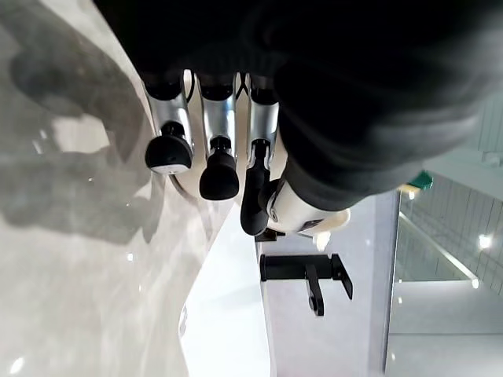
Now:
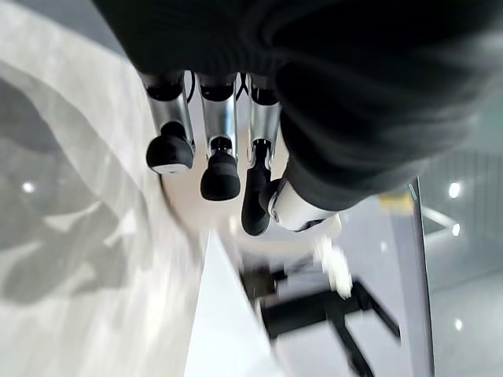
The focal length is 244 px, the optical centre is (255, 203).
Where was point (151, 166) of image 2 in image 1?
on the gripper
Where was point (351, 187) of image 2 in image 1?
on the gripper
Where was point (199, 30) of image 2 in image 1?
on the gripper
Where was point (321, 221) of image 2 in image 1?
on the gripper
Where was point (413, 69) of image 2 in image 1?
on the gripper
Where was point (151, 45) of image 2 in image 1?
on the gripper
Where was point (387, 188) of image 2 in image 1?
on the gripper
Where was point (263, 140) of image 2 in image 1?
on the gripper
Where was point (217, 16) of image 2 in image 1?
on the gripper
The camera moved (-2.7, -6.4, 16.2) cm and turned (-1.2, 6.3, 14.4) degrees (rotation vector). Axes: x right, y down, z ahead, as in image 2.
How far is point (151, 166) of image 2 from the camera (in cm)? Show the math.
In image 1: it moves with the camera, so can't triangulate
Depth ≈ 11.6 cm
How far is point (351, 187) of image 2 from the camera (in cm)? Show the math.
In image 1: it moves with the camera, so can't triangulate
Depth ≈ 6.7 cm
